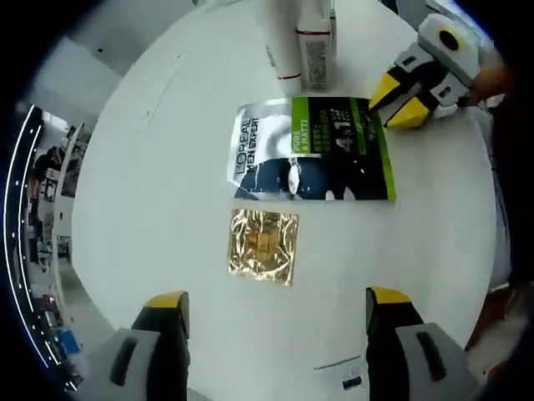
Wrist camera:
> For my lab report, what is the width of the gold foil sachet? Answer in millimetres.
62 millimetres or so.
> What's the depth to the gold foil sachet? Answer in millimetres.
About 155 millimetres.
